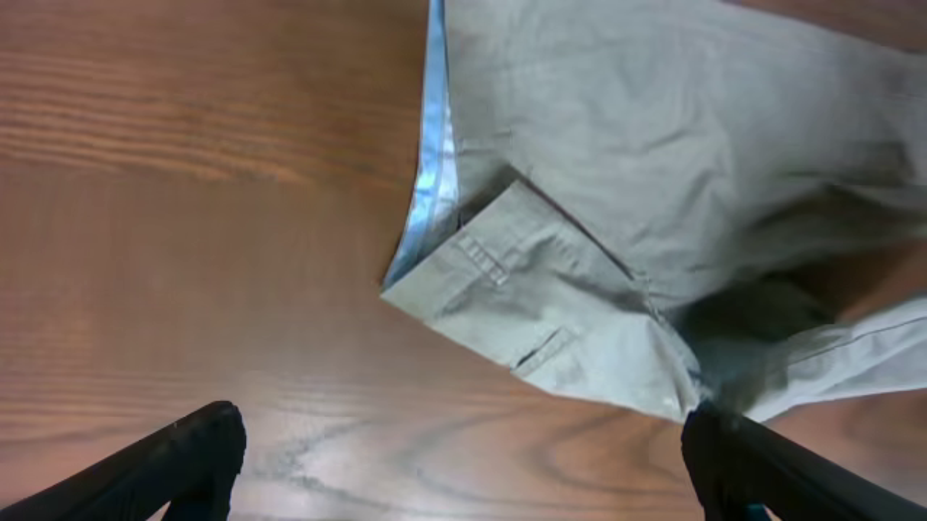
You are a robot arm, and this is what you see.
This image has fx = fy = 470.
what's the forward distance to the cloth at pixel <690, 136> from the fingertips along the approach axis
about 0.387 m
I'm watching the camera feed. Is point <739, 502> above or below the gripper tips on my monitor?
below
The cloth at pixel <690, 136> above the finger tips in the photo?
yes
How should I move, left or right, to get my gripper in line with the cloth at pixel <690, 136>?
right
